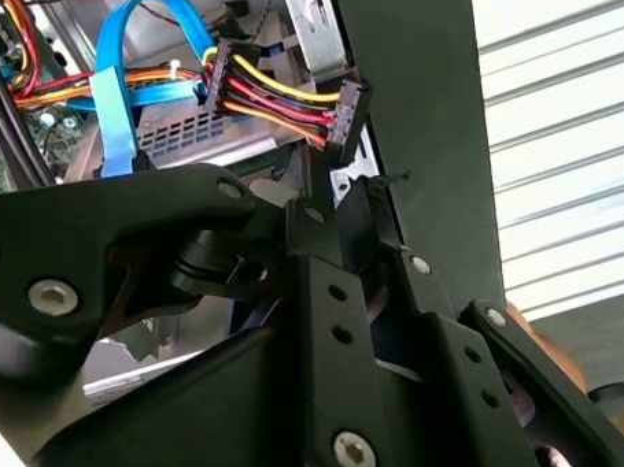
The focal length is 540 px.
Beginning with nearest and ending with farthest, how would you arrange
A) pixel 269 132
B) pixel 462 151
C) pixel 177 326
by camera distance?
pixel 462 151 < pixel 269 132 < pixel 177 326

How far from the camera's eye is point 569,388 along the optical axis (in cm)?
10.9

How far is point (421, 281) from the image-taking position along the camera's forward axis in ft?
0.402

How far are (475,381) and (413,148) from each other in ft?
0.337

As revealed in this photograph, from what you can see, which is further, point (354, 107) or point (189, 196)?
point (354, 107)

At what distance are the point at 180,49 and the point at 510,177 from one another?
259mm

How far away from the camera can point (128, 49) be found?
0.312 metres

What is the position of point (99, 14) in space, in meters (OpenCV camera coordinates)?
(-0.120, -0.124, 0.299)

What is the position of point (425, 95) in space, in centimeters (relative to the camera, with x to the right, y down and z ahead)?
(3.5, -4.2, 16.6)

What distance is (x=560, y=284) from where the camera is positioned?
49.9cm

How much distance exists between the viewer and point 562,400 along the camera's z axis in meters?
0.104

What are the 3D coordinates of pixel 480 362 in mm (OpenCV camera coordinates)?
(30, 23, 97)

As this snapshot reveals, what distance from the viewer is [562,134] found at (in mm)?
398

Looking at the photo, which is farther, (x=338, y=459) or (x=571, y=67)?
(x=571, y=67)

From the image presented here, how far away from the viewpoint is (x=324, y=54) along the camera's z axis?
0.158 m

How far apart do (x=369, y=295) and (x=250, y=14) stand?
0.233m

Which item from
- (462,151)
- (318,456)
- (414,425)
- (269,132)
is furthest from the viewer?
(269,132)

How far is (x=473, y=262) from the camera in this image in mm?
217

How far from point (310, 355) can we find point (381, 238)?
0.062 metres

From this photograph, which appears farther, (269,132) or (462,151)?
(269,132)

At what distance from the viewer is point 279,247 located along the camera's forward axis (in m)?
0.114

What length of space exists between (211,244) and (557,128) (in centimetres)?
35.5
